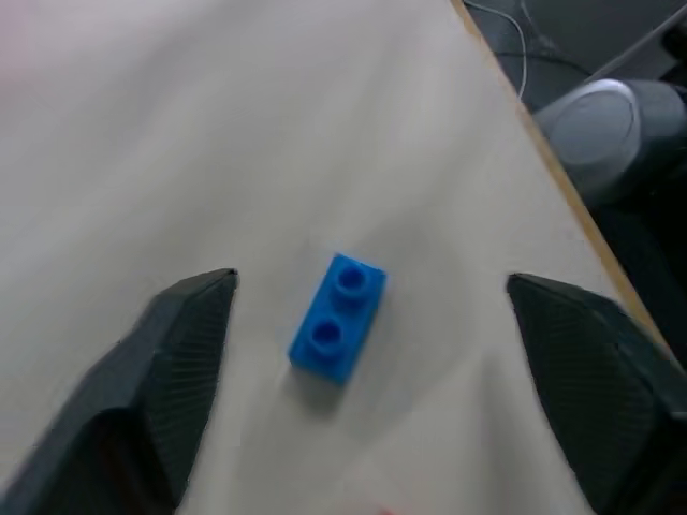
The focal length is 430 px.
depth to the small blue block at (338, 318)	12 centimetres.
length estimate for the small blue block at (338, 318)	3 centimetres.
